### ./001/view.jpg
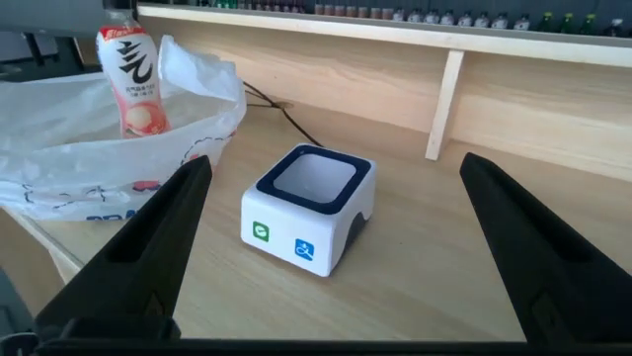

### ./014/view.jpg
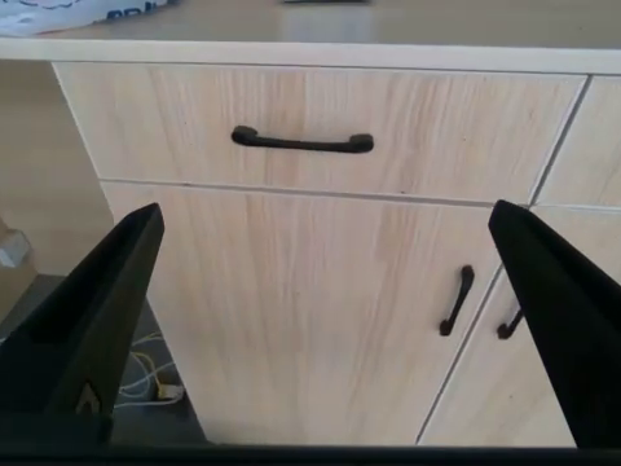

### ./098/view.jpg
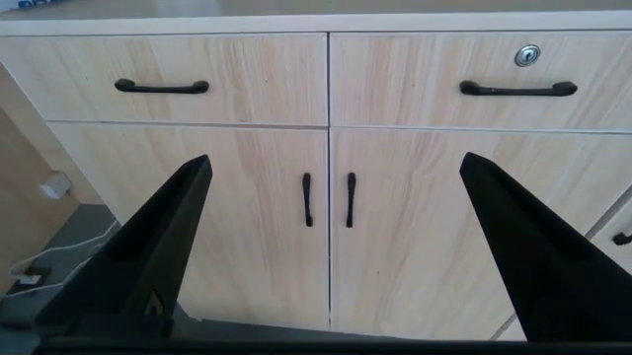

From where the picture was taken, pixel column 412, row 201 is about 547 mm away.
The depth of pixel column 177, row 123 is 464 mm.
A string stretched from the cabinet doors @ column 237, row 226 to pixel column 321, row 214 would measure 178 mm.
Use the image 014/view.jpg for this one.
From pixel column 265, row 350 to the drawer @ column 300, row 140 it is 403 mm.
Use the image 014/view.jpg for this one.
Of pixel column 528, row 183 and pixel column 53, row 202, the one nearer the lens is pixel column 528, row 183.
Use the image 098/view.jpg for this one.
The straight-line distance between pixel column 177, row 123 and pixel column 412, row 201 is 392 mm.
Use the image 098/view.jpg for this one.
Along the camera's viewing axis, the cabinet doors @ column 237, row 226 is 645 mm out.
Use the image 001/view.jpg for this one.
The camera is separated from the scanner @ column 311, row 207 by 274 mm.
